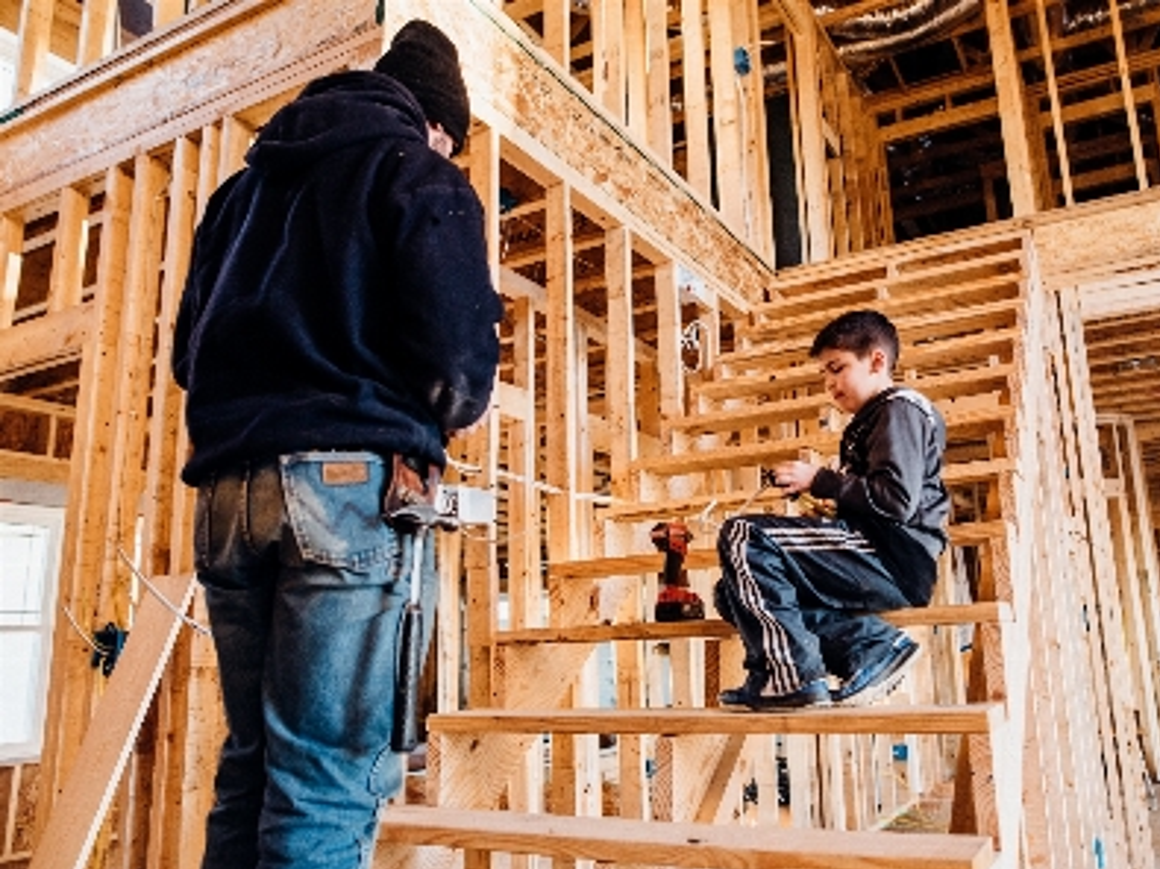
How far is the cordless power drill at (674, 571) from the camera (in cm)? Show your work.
Opposite edges: (671, 521), (679, 621)
True size: about 31.0 cm
Apparent size = sqrt((679 - 671)^2 + (621 - 521)^2) = 100 px
Focal length: about 920 px
Depth = focal length * true size / apparent size = 920 * 31.0 / 100 = 285.2 cm
